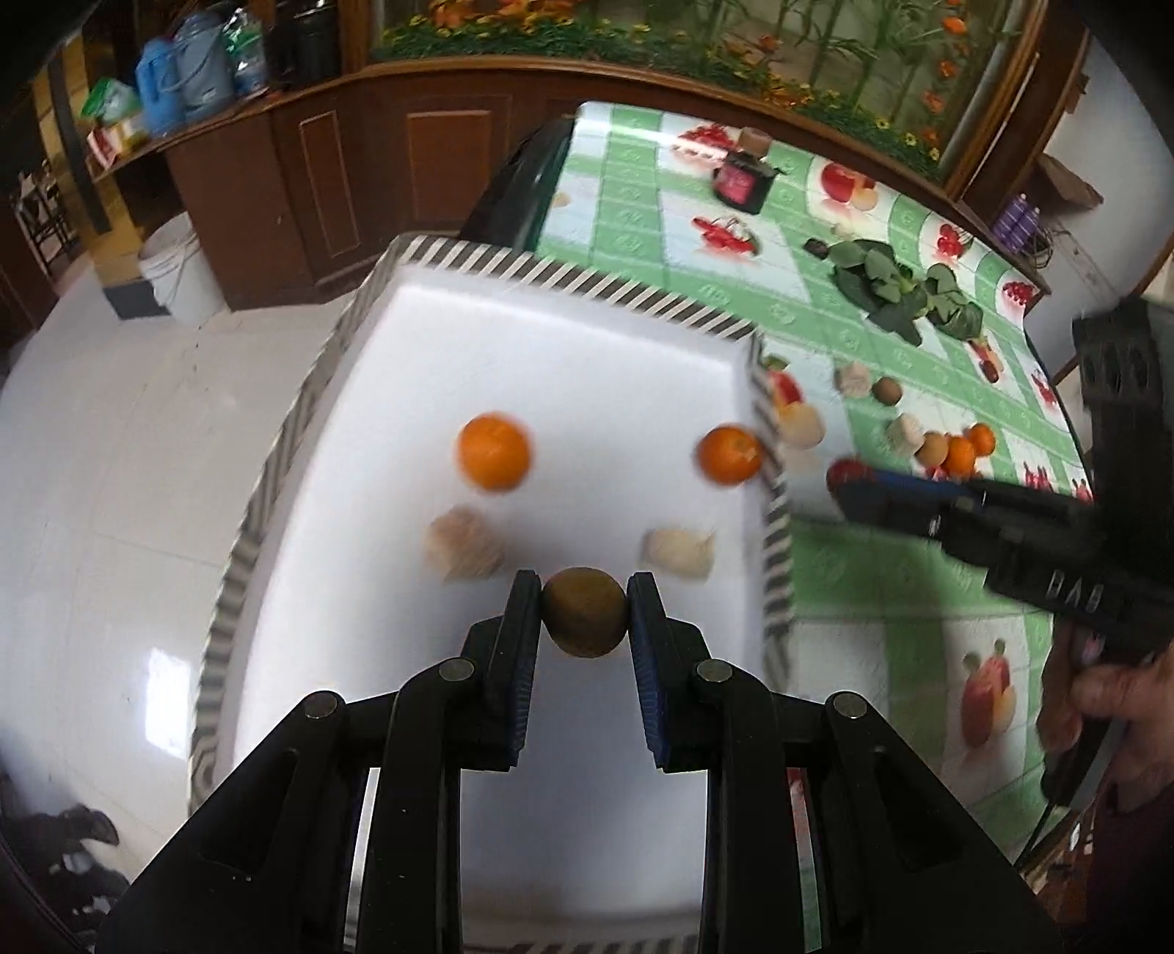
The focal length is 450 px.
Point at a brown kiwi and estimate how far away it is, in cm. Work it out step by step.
Location: (585, 615)
Opposite edges: (585, 567), (585, 657)
Size in the image = 657 - 567 = 90 px
True size ~ 2.4 cm
Depth = focal length * true size / size in the image = 450 * 2.4 / 90 = 12.0 cm
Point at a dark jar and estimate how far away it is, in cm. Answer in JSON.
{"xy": [742, 180], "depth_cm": 36.6}
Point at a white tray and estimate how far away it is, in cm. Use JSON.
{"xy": [558, 346], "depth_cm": 25.3}
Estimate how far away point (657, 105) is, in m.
0.85
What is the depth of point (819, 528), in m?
0.24
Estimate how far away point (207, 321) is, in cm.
116.2
